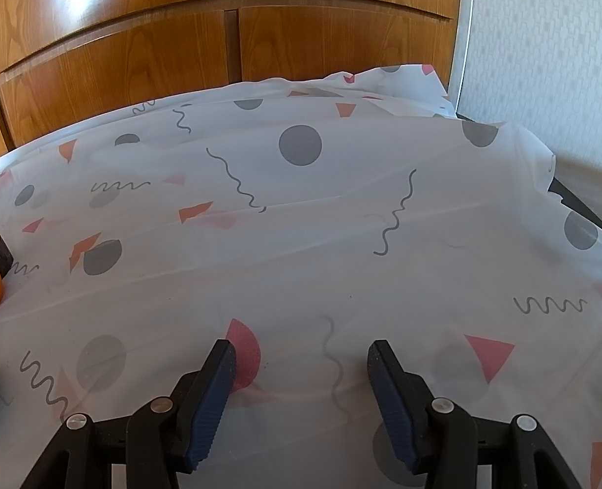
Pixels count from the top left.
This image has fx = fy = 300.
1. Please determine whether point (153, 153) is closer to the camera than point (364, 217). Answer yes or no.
No
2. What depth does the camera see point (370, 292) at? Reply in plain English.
The photo places point (370, 292) at a depth of 14.5 cm.
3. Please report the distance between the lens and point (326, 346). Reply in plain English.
The distance from the camera to point (326, 346) is 12.3 cm.
